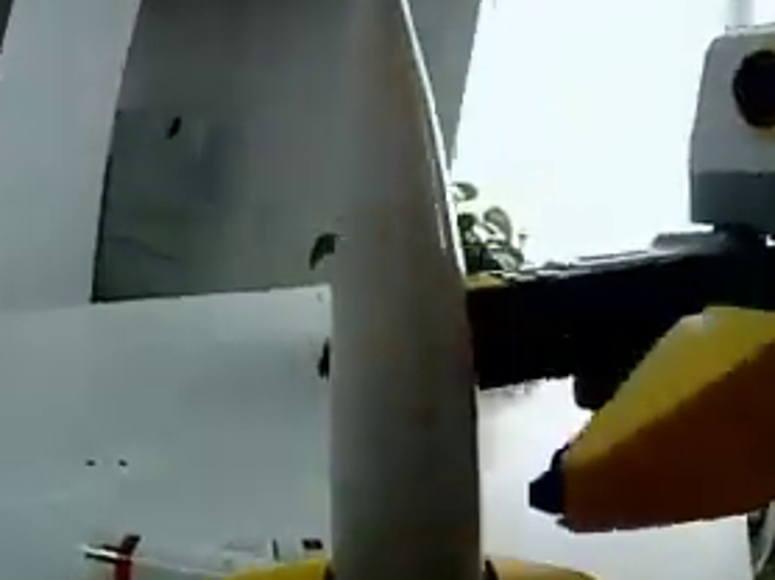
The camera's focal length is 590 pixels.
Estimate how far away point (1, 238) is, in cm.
229.8
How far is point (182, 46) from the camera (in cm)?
330.3
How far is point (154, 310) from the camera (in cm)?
110.5
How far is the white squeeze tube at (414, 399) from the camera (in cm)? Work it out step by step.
Actual span ≈ 2.3 cm
Edge pixels: (332, 401), (474, 398)
Span in the image = √((474 − 332)² + (401 − 398)²) = 142 px
Depth = focal length × actual span ÷ span in the image = 590 × 2.3 ÷ 142 = 9.6 cm
